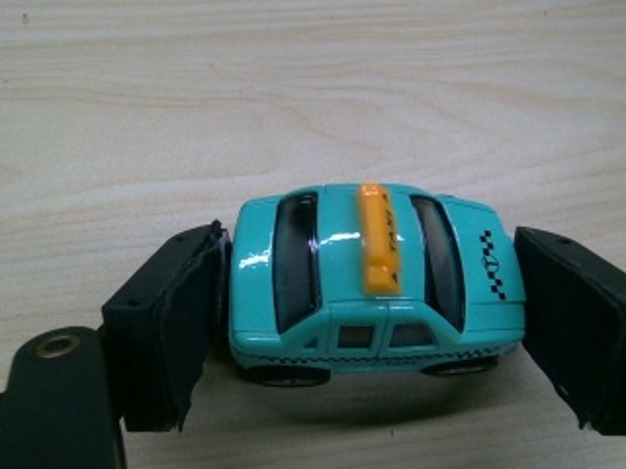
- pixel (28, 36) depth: 150 mm.
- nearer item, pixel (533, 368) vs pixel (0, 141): Pixel (533, 368).
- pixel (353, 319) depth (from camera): 70 mm.
